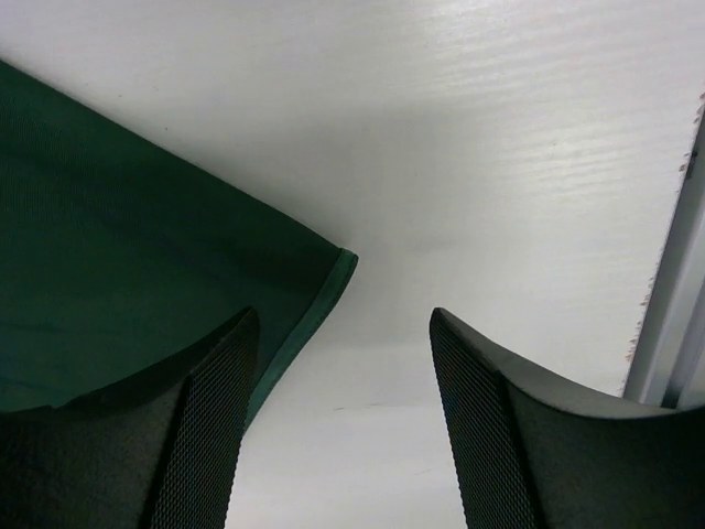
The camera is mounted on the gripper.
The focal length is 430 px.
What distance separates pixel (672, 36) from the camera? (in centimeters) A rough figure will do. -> 13 cm.
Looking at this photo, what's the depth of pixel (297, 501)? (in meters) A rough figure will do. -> 0.28 m.
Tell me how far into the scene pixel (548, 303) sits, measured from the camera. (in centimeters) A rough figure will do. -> 18 cm.
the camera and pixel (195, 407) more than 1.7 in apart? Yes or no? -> Yes.
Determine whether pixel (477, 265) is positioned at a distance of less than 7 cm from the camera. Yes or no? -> No.
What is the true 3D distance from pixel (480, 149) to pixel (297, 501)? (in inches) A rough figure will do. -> 10 in.
